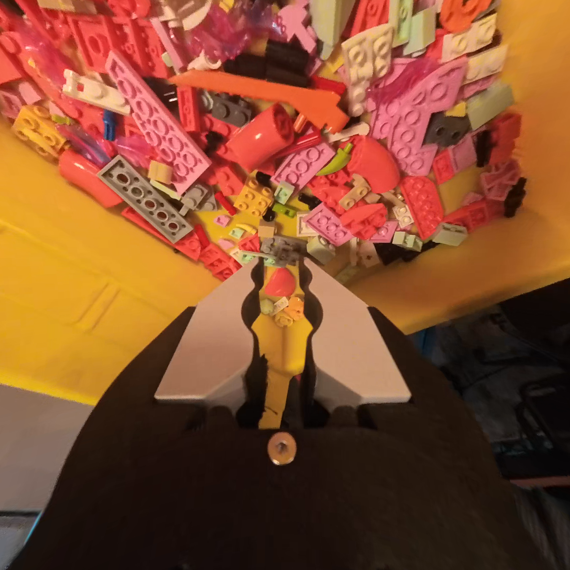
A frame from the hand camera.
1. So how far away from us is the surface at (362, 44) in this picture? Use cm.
From the viewpoint of this photo, the surface at (362, 44) is 8.7 cm away.
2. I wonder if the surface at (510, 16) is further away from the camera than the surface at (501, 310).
No.
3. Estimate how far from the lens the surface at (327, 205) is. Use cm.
The surface at (327, 205) appears at a camera distance of 13.2 cm.
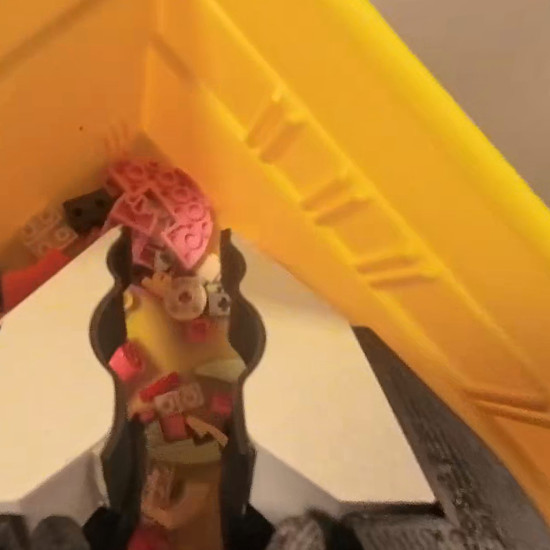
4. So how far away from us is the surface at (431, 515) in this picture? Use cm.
From the viewpoint of this photo, the surface at (431, 515) is 6.7 cm away.
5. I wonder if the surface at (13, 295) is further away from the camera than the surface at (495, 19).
No.
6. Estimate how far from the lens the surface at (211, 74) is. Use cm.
The surface at (211, 74) appears at a camera distance of 12.0 cm.
